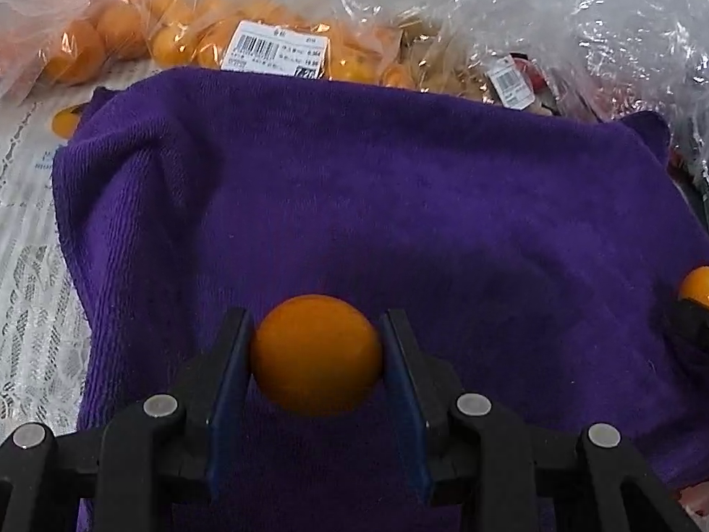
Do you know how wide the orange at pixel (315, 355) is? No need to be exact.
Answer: 0.03 m
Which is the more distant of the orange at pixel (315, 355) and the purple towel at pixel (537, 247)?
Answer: the purple towel
